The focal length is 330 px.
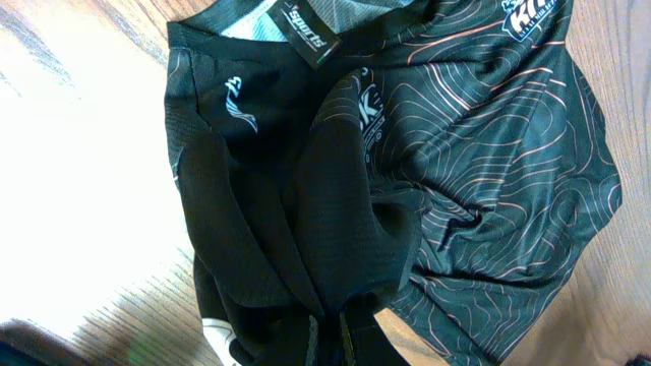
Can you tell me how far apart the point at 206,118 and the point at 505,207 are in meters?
0.294

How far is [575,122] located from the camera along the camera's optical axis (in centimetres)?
36.0

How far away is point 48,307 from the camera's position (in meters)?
0.220

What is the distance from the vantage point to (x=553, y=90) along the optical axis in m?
0.333

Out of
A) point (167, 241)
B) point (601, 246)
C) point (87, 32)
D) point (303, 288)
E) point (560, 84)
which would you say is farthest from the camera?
point (601, 246)

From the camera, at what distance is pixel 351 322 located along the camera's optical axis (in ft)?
0.228

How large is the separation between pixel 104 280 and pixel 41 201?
0.215 feet

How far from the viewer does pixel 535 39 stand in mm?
308

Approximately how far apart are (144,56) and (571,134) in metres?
0.414

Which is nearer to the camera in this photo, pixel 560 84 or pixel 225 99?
pixel 225 99

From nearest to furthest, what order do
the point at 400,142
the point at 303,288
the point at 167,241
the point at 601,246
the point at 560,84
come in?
the point at 303,288
the point at 167,241
the point at 400,142
the point at 560,84
the point at 601,246

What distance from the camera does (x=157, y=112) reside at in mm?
217

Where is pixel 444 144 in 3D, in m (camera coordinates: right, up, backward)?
(0.101, 0.034, -0.288)

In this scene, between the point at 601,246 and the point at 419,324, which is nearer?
the point at 419,324

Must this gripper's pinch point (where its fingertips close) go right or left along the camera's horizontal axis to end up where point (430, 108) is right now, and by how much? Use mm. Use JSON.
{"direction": "right", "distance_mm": 87}

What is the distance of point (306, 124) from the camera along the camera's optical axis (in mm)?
242

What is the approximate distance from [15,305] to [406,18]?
1.124ft

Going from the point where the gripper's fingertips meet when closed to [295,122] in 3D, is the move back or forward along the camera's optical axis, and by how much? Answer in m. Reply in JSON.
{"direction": "forward", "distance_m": 0.145}

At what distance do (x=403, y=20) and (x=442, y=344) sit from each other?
327mm

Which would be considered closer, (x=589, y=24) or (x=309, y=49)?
(x=309, y=49)

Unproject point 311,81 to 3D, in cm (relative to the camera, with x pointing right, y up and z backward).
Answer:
(-1.2, 7.5, -24.3)

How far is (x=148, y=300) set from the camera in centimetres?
24.3

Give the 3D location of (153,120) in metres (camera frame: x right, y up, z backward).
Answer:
(-0.116, 0.042, -0.217)

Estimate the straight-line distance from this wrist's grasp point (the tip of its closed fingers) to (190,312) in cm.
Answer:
20.6

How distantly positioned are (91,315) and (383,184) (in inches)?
9.38

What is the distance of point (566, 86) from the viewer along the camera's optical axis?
34.2cm

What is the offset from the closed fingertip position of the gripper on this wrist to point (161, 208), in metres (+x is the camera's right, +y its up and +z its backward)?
(-0.117, 0.016, -0.137)
